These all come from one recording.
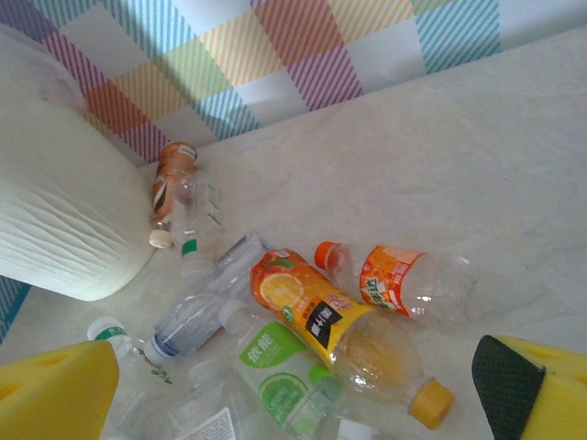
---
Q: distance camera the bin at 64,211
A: 431 millimetres
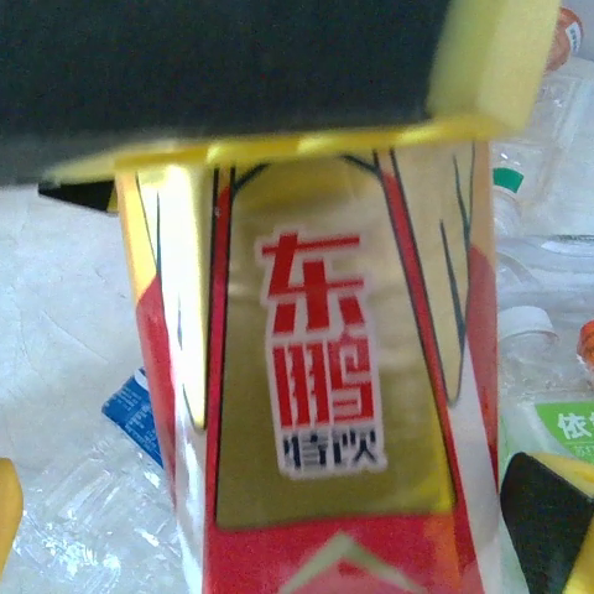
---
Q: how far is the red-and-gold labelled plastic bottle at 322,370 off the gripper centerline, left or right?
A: right: 8 millimetres
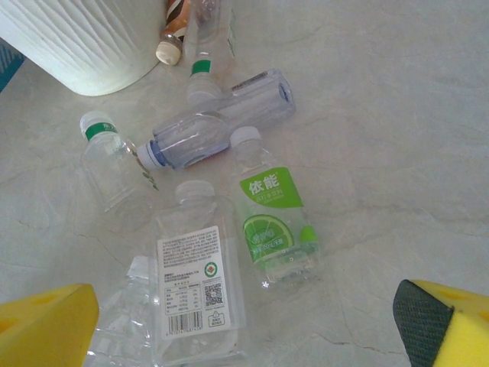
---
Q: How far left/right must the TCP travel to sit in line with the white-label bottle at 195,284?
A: left: 40 millimetres
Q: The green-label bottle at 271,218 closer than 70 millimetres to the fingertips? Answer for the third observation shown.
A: no
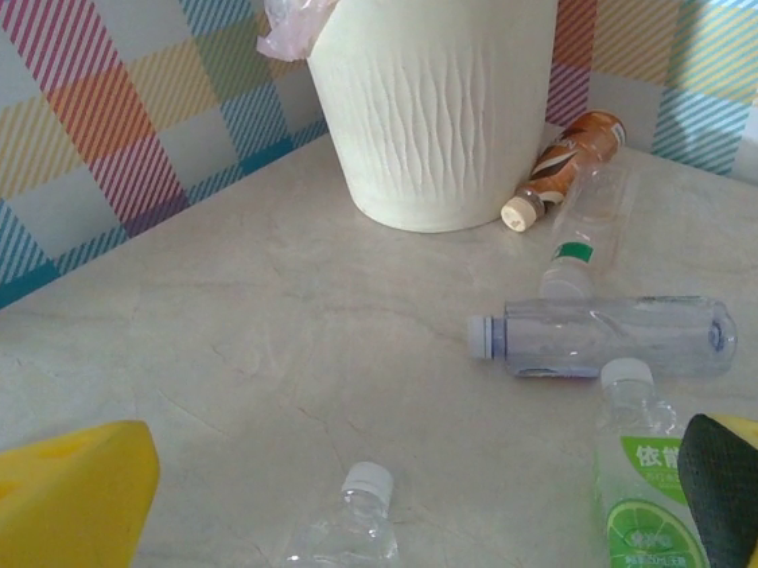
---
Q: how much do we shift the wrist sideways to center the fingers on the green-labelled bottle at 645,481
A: right: 122 millimetres
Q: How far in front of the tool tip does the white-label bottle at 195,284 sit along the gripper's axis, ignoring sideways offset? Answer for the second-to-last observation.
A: 121 millimetres
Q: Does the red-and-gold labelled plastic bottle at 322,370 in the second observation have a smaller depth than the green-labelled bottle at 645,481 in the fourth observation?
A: yes
